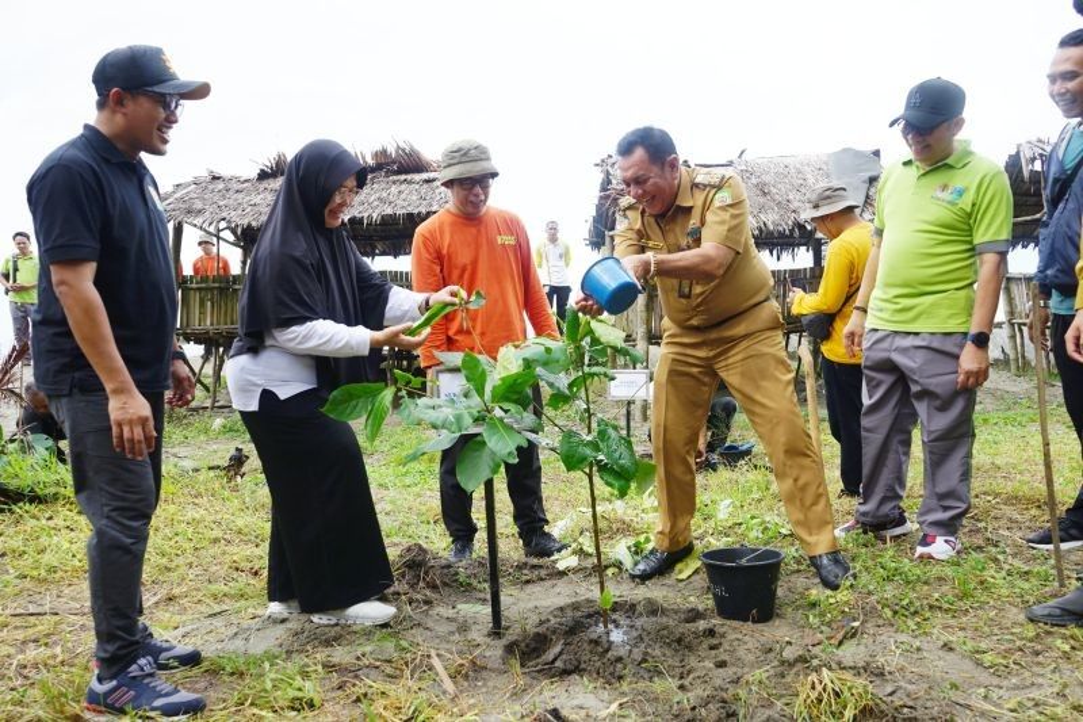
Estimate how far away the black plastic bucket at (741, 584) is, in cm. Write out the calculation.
Endpoints: (700, 559), (783, 559)
True size ≈ 31.2 cm
Size in pixels = 783 - 700 = 83 px
Focal length ≈ 820 px
Distance from the camera = focal length × true size / size in pixels = 820 × 31.2 / 83 = 308.2 cm
